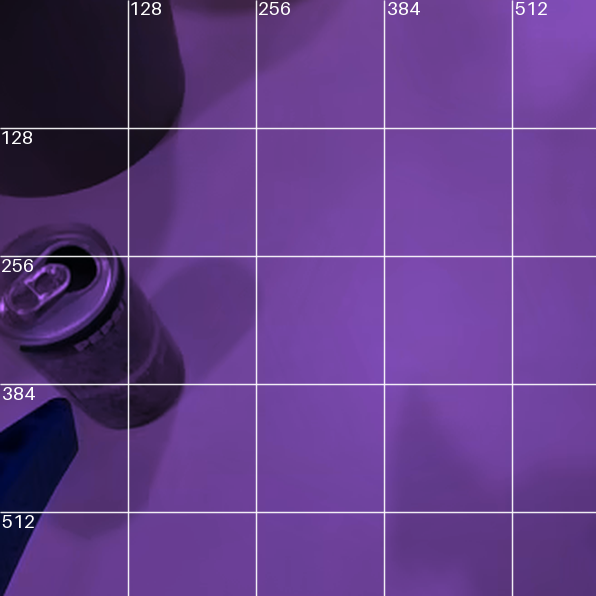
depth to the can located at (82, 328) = 260 mm
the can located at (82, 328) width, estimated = 50 mm
